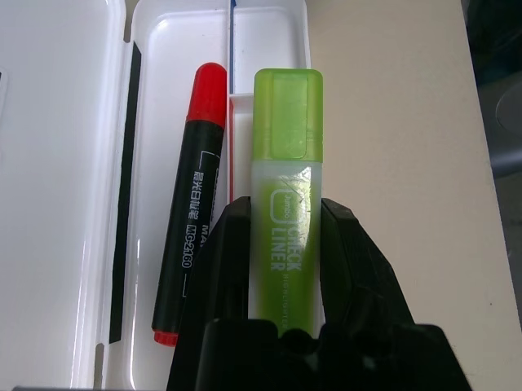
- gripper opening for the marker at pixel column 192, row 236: 2 cm.
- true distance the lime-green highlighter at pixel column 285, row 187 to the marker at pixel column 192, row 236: 5 cm.
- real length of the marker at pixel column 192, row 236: 13 cm.
